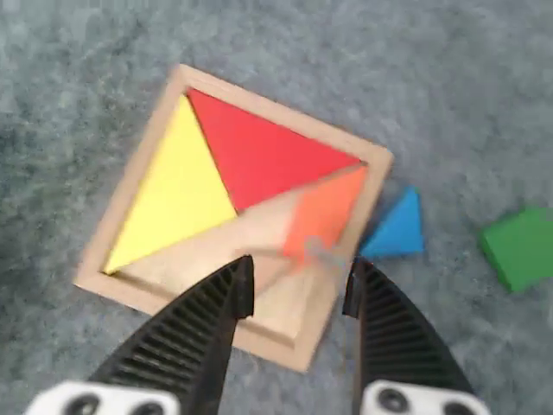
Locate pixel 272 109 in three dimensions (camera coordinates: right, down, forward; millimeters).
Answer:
(-6, -50, 199)

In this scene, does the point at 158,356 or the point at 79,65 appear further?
the point at 79,65

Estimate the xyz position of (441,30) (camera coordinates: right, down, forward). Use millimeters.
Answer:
(88, -99, 218)

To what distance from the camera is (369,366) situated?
0.276 ft

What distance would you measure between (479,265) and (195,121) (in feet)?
0.551

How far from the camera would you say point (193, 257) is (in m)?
0.198

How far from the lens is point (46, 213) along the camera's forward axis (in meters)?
0.203

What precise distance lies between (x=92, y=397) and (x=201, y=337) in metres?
0.026

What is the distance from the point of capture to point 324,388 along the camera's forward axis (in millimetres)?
201

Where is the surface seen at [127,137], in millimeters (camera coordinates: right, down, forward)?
(-83, -37, 207)

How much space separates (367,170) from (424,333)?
118 mm

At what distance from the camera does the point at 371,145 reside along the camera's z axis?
20.1 cm

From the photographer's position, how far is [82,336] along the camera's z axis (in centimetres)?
19.8

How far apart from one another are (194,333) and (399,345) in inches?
1.89

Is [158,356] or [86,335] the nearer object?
[158,356]

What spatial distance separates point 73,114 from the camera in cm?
20.8

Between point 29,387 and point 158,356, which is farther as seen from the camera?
point 29,387

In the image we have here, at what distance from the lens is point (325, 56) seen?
8.41 inches

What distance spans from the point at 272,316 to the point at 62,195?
0.125 metres

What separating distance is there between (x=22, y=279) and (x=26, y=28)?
0.135 m

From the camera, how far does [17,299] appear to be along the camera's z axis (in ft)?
0.651
